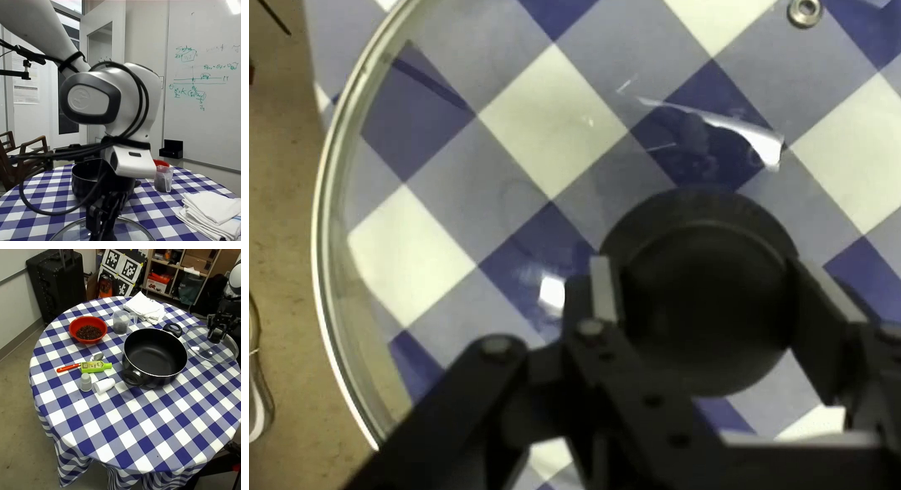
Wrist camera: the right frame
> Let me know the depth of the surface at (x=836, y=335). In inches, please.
5.3in.
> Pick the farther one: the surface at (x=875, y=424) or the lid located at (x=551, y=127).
The lid located at (x=551, y=127).
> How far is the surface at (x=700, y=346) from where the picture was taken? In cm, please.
15.6cm.
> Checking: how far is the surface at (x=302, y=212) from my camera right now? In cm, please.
100.2cm.
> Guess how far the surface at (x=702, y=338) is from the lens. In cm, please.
15.6cm.
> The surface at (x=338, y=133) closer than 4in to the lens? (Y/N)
N.
